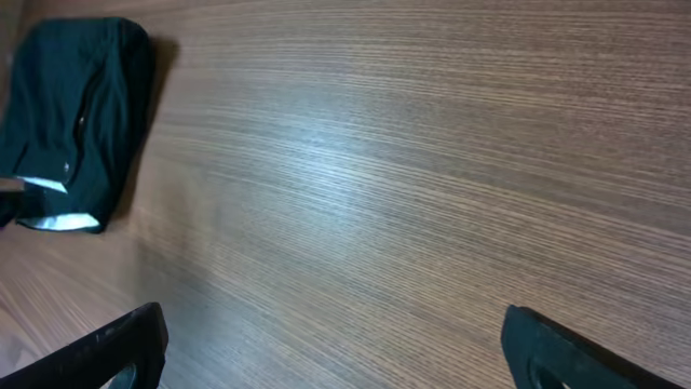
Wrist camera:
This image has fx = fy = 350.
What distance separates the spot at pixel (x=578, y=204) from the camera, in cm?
20.7
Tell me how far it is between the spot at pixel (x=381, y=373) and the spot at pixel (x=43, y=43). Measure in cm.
60.0
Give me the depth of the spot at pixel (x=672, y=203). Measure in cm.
18.7
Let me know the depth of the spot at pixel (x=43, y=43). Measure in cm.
48.0
